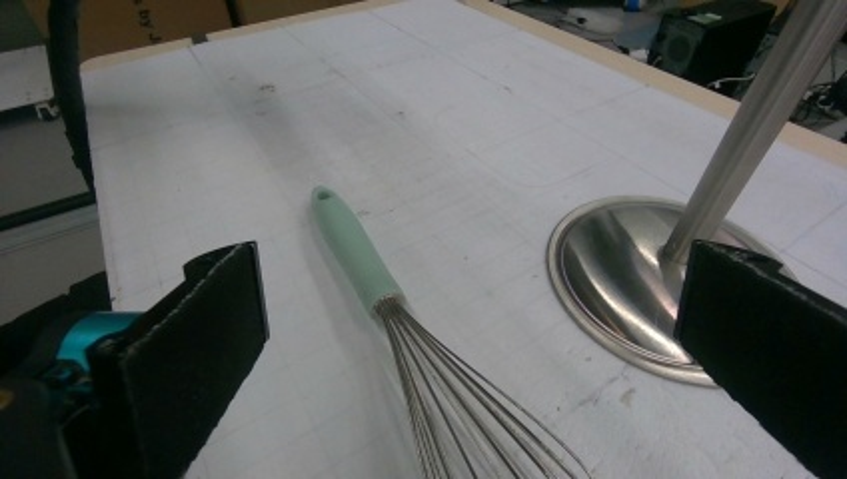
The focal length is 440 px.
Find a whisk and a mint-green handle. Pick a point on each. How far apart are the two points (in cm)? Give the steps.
Whisk: pixel (480, 438), depth: about 19.7 cm
Mint-green handle: pixel (344, 236), depth: about 26.5 cm
Difference in the image plane: about 11.8 cm
Depth difference = 26.5 - 19.7 = 6.8 cm
Total distance = sqrt(difference in the image plane^2 + depth difference^2) = sqrt(11.8^2 + 6.8^2) = 13.6 cm
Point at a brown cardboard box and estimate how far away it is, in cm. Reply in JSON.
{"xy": [122, 24], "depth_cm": 159.7}
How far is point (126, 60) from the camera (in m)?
0.528
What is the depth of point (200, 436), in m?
0.068
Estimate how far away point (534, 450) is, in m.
0.192
